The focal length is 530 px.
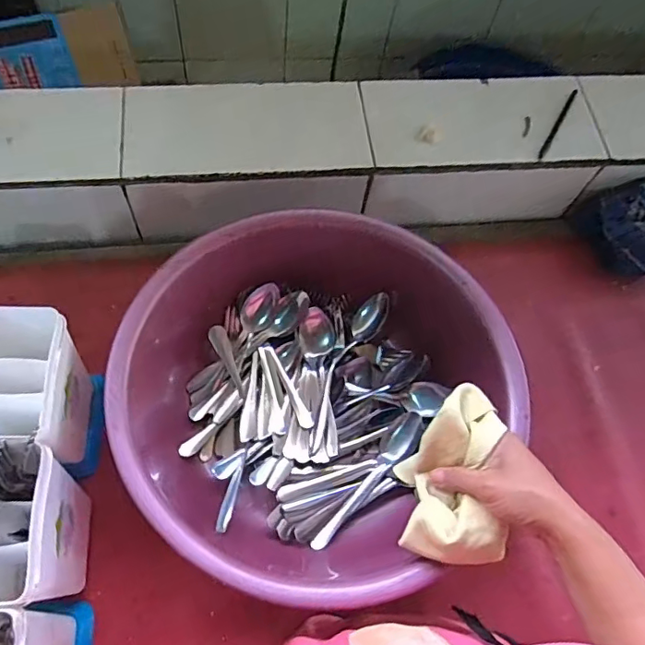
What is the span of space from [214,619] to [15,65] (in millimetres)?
1290

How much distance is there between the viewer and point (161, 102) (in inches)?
26.47

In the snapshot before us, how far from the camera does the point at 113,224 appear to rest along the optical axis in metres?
0.686

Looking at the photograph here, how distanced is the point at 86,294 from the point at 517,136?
58.1cm

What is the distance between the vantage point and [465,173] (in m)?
0.687

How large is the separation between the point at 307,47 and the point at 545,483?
1.516 metres

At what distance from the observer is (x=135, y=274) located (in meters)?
0.682

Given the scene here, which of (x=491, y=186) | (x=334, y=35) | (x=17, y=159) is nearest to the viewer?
(x=17, y=159)

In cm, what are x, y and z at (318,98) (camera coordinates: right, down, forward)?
(-0.7, -28.3, 69.4)

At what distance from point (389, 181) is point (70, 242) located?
17.13 inches

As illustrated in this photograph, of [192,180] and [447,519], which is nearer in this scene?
[447,519]

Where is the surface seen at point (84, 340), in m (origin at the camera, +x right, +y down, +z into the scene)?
(-0.297, 0.024, 0.636)

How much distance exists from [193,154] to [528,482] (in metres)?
0.510

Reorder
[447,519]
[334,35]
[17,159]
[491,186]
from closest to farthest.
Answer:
[447,519] → [17,159] → [491,186] → [334,35]

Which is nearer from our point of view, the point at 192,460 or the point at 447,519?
the point at 447,519

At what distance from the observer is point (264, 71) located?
5.284ft

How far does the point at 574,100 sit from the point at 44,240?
72.3 cm

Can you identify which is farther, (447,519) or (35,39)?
(35,39)

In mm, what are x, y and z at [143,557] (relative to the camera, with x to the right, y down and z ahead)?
(-187, 246, 520)

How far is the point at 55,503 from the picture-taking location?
42.8 cm

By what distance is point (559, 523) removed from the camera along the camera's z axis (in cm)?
38.6

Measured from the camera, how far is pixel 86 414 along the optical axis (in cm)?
55.6

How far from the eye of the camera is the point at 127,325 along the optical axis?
1.653 ft
